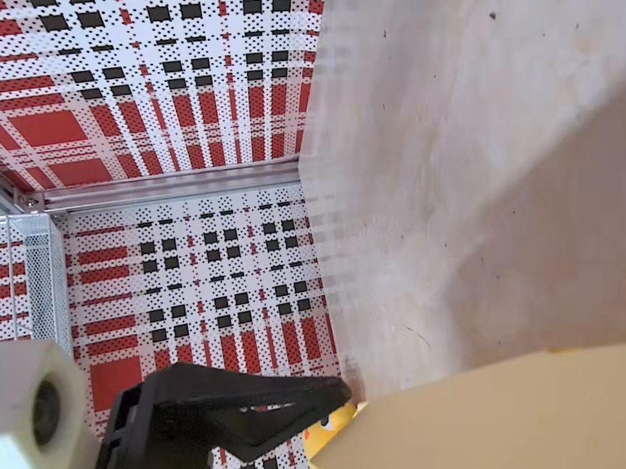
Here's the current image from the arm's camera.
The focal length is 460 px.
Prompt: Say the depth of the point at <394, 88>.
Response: 335 mm

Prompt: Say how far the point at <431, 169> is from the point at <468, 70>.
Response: 70 mm

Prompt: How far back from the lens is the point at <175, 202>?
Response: 860 mm

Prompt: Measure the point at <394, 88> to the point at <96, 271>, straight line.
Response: 649 mm

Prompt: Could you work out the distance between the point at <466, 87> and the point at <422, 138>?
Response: 62 mm

